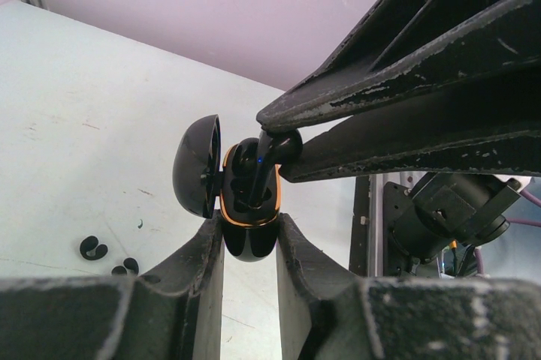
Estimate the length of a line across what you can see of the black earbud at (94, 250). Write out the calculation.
Real size ≈ 2.6 cm
Endpoints: (83, 240), (101, 257)
Apparent size = √((101 − 83)² + (257 − 240)²) = 25 px
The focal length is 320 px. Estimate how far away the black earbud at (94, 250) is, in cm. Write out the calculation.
Depth = focal length × real size / apparent size = 320 × 2.6 / 25 = 33.3 cm
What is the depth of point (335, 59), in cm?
10.7
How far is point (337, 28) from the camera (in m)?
0.558
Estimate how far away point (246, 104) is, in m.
0.558
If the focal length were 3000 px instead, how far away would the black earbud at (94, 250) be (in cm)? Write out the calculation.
Depth = focal length × real size / apparent size = 3000 × 2.6 / 25 = 312.0 cm
